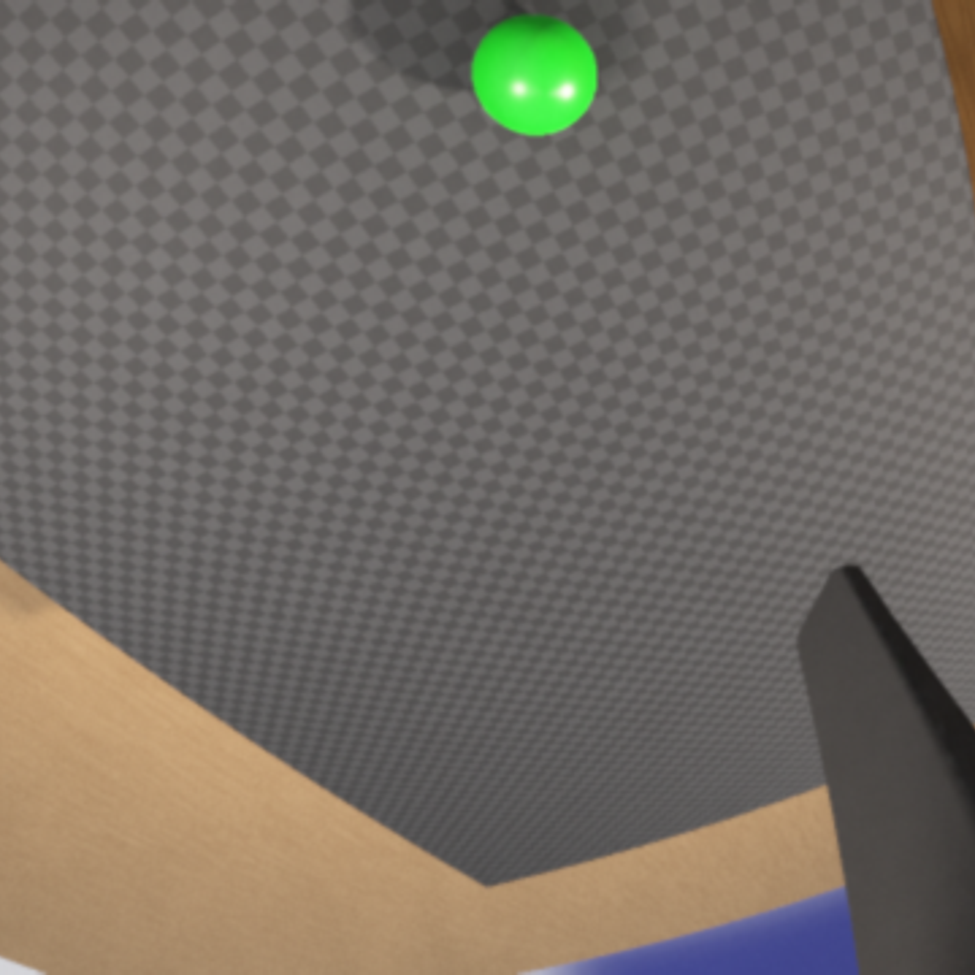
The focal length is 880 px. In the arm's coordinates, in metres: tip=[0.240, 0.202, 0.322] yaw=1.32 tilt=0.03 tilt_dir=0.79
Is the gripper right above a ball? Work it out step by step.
Ball: at (534, 74)
Going straight down, the gripper lands at: (369, 1)
Error right in the picture ≈ 0.058 m
Error up in the picture ≈ -0.015 m
Picture right, in the arm's axes = (cos(yaw), sin(yaw)) = (cos(1.32), sin(1.32)) = (0.248, 0.969)
Picture up, in the arm's axes = (-sin(yaw), cos(yaw)) = (-0.969, 0.248)
Move = error right * picture right + error up * picture up = 0.058 * (0.248, 0.969) + (-0.015) * (-0.969, 0.248) = (0.029, 0.052) m
Target = tip + move = (0.240, 0.202) + (0.029, 0.052) = (0.269, 0.254) m
Length of the move = sqrt(0.029^2 + 0.052^2) = 0.060 m
Lined up (within 0.02 m)? 0.060 >= 0.02, so no
